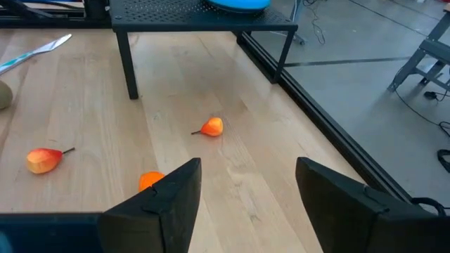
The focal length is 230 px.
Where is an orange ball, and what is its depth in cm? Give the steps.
Position in the image: (152, 176)
Opposite edges: (139, 183), (161, 172)
Apparent span = sqrt((161 - 139)^2 + (183 - 172)^2) = 25 px
True span: about 2.8 cm
Depth = focal length * true span / apparent span = 230 * 2.8 / 25 = 25.8 cm
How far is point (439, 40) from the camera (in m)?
2.05
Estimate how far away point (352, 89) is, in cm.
232.2
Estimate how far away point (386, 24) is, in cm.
413.0
